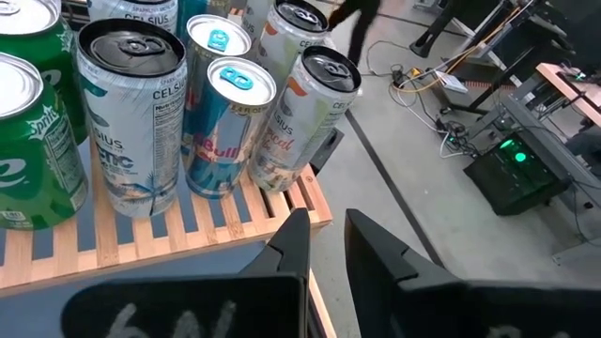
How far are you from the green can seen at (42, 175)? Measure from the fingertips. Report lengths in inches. 7.5
